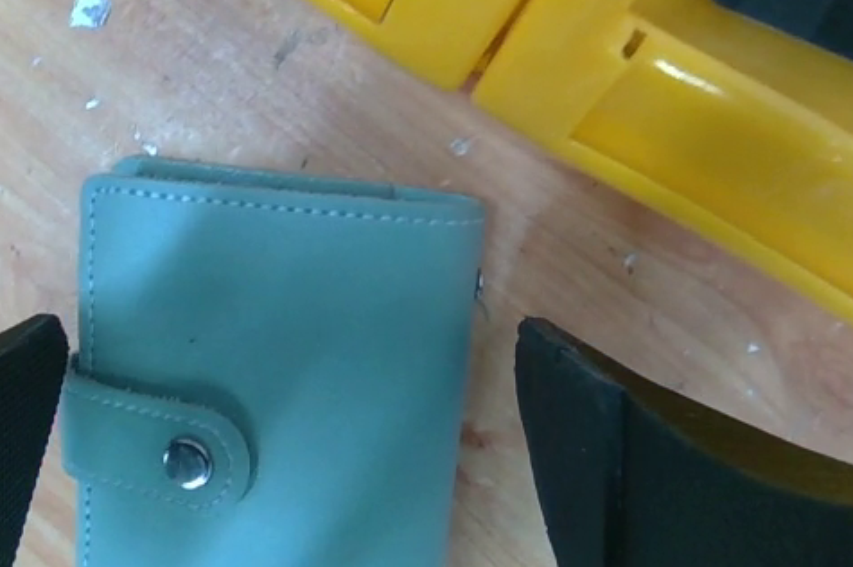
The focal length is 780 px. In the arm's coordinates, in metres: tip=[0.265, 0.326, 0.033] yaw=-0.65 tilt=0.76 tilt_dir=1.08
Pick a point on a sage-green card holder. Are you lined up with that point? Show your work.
Sage-green card holder: at (284, 347)
Spot straight below the gripper: (288, 335)
Error right in the image ≈ 0.001 m
Error up in the image ≈ 0.000 m
Image right, in the arm's axes = (cos(yaw), sin(yaw)) = (cos(-0.65), sin(-0.65)) = (0.796, -0.605)
Image up, in the arm's axes = (-sin(yaw), cos(yaw)) = (0.605, 0.796)
Move = error right × image right + error up × image up = 0.001 × (0.796, -0.605) + 0.000 × (0.605, 0.796) = (0.001, -0.001) m
Goal = tip + move = (0.265, 0.326) + (0.001, -0.001) = (0.266, 0.325) m
Length of the move = √(0.001² + (-0.001)²) = 0.001 m
Lined up (within 0.02 m)? 0.001 < 0.02, so yes
